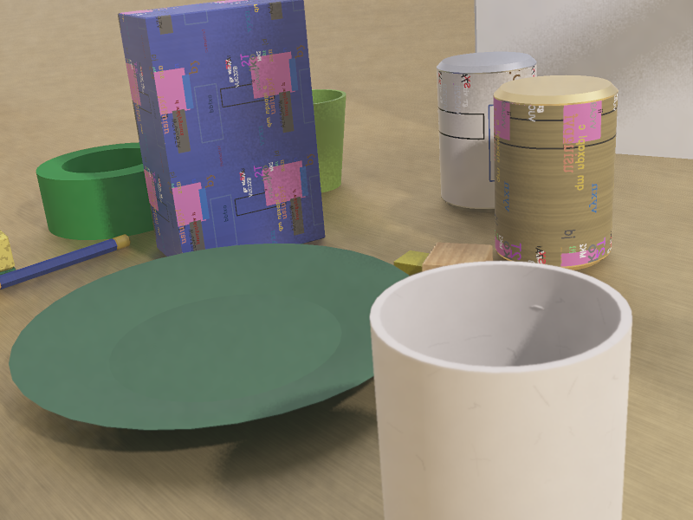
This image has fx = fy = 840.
Going straight from the can at 554,170 to the box at 225,123 covers 21 cm.
From where the picture was taken, the box at 225,123 is about 55 cm away.
As the crow flies, the plate at 205,337 to the spot at pixel 463,44 is 115 cm.
For the spot at pixel 463,44 versus the can at 554,170, the deeper object is the spot at pixel 463,44.
Seen from the camera, the spot at pixel 145,456 lies at a depth of 37 cm.
The z-distance from the camera to the plate at 205,337 is 47 cm.
